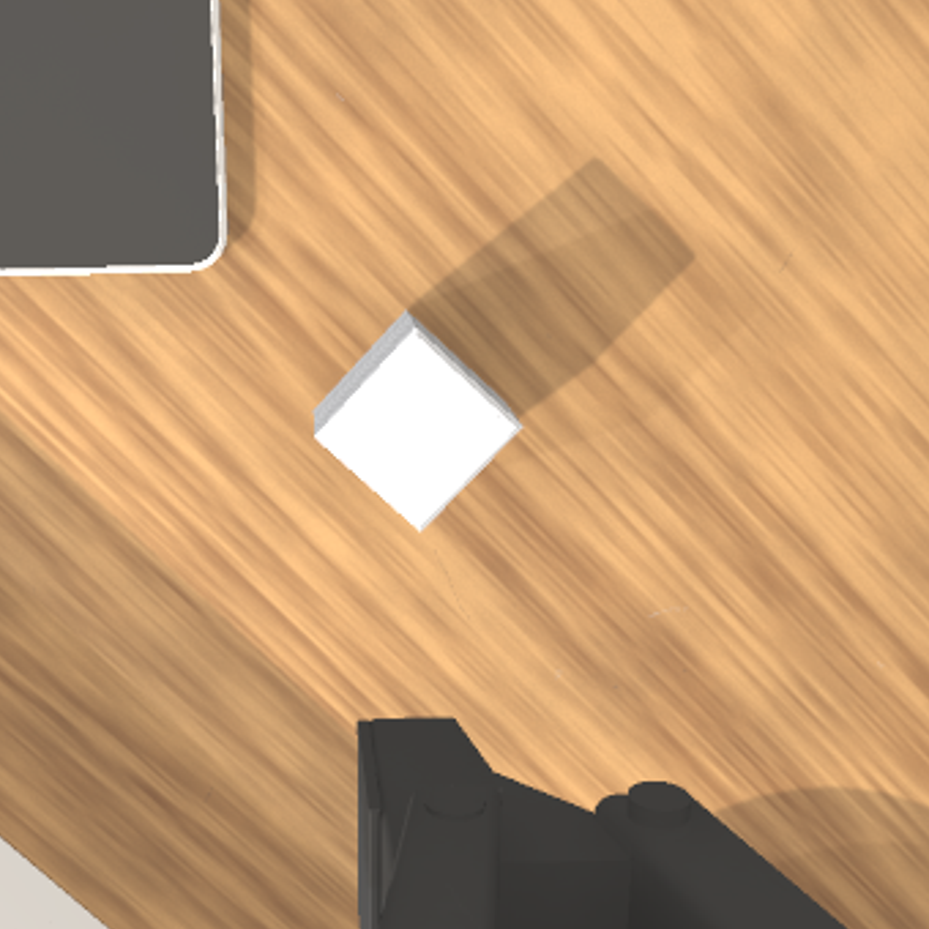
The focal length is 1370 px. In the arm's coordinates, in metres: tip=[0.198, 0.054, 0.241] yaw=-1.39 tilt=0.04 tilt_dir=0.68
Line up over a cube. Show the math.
Cube: pixel (413, 422)
Spot straight below the gripper: (258, 339)
Error right in the picture ≈ 0.043 m
Error up in the picture ≈ -0.018 m
Picture right, in the arm's axes = (cos(yaw), sin(yaw)) = (cos(-1.39), sin(-1.39)) = (0.180, -0.984)
Picture up, in the arm's axes = (-sin(yaw), cos(yaw)) = (0.984, 0.180)
Move = error right × picture right + error up × picture up = 0.043 × (0.180, -0.984) + (-0.018) × (0.984, 0.180) = (-0.010, -0.046) m
Target = tip + move = (0.198, 0.054) + (-0.010, -0.046) = (0.188, 0.008) m
Length of the move = √((-0.010)² + (-0.046)²) = 0.047 m
Lined up to begin with (within 0.02 m)? 0.047 ≥ 0.02, so no
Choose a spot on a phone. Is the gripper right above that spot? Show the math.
Phone: pixel (86, 83)
Spot straight below the gripper: (258, 339)
Error right in the picture ≈ -0.047 m
Error up in the picture ≈ 0.074 m
Picture right, in the arm's axes = (cos(yaw), sin(yaw)) = (cos(-1.39), sin(-1.39)) = (0.180, -0.984)
Picture up, in the arm's axes = (-sin(yaw), cos(yaw)) = (0.984, 0.180)
Move = error right × picture right + error up × picture up = -0.047 × (0.180, -0.984) + 0.074 × (0.984, 0.180) = (0.064, 0.060) m
Target = tip + move = (0.198, 0.054) + (0.064, 0.060) = (0.262, 0.114) m
Length of the move = √(0.064² + 0.060²) = 0.088 m
Lined up (within 0.02 m)? 0.088 ≥ 0.02, so no
